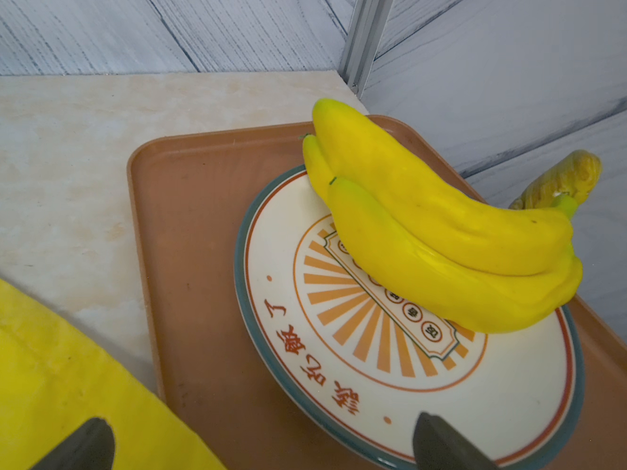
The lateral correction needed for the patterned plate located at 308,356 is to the right.
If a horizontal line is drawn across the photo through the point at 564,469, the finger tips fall above it.
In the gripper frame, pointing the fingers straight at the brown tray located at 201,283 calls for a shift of 41 mm left and 23 mm down.
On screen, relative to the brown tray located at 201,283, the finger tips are lower.
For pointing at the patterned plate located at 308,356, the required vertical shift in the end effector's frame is down.
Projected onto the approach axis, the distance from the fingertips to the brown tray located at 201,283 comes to 96 mm.
